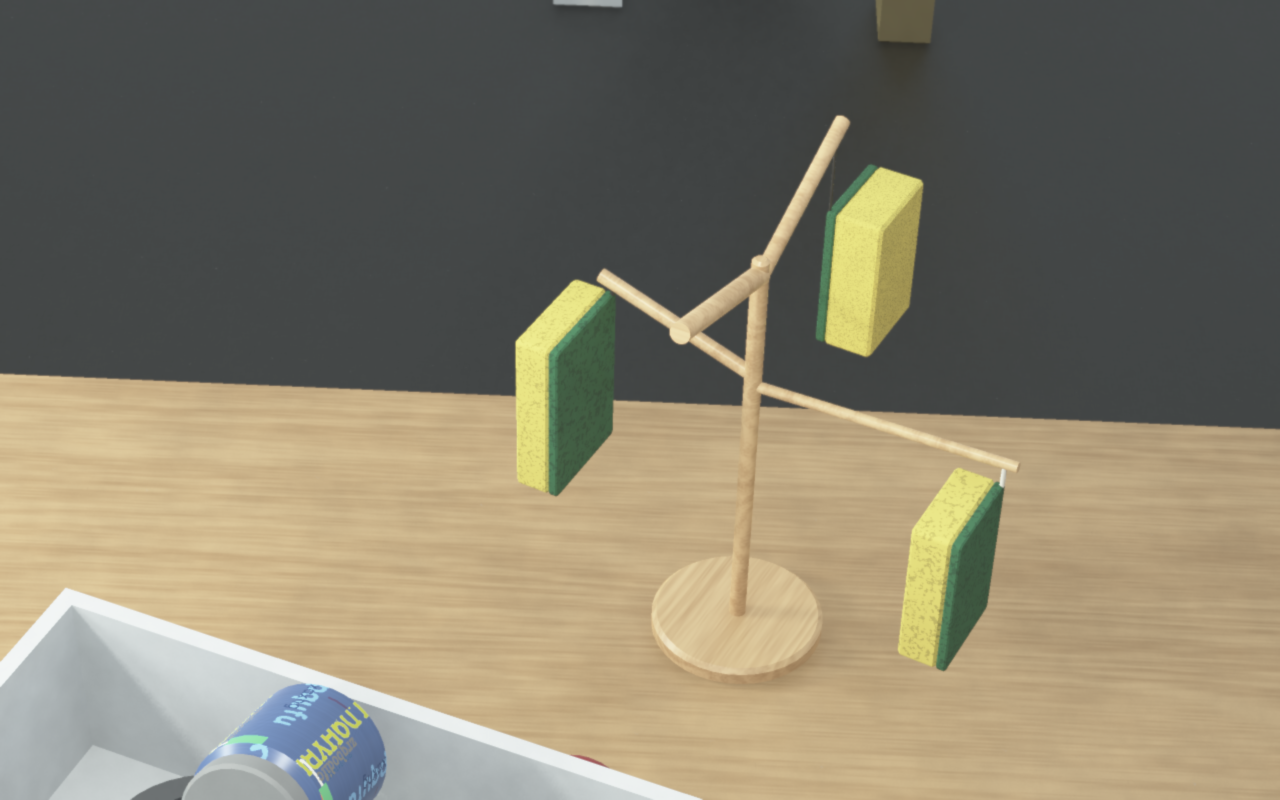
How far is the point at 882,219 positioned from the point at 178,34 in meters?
2.560

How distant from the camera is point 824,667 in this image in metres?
1.668

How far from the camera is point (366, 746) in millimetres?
1420

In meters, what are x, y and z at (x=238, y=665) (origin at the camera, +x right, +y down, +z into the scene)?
(-0.228, 0.151, 1.493)

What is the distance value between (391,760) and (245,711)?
94 mm

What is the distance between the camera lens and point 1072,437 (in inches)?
72.90

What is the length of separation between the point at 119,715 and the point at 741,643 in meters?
0.388

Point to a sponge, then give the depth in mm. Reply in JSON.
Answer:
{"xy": [950, 568], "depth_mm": 1488}

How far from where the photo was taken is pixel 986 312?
347.7 centimetres

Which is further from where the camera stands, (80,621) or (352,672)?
(352,672)

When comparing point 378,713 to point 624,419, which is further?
point 624,419

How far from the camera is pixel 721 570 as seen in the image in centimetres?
171.5

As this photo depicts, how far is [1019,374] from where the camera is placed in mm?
3376

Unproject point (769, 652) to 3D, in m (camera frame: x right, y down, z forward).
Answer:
(0.082, 0.159, 1.657)

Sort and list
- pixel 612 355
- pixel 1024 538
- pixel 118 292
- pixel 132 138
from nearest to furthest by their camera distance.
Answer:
pixel 612 355, pixel 1024 538, pixel 118 292, pixel 132 138

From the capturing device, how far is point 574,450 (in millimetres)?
1606

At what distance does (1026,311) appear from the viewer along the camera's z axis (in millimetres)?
3481

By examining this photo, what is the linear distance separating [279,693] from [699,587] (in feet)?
1.167
